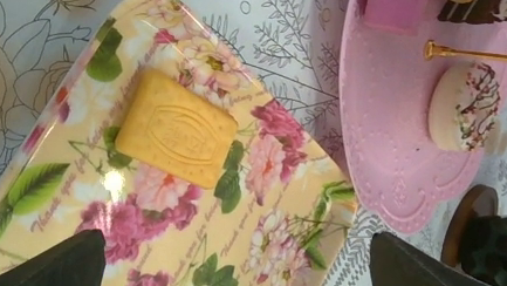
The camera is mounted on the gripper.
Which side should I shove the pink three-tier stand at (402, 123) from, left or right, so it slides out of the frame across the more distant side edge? right
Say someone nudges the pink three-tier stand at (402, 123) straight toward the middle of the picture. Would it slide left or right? left
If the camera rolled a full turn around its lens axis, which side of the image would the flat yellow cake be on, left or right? left
